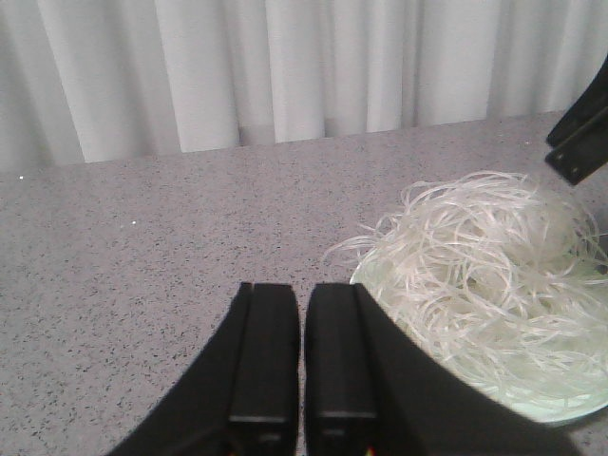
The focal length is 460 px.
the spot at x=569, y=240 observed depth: 11.4 inches.
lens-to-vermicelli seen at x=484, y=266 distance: 10.9 inches.
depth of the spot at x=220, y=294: 14.8 inches.
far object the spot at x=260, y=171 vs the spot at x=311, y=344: The spot at x=260, y=171.
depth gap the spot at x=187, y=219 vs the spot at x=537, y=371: 8.4 inches.
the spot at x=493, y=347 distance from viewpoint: 10.5 inches.
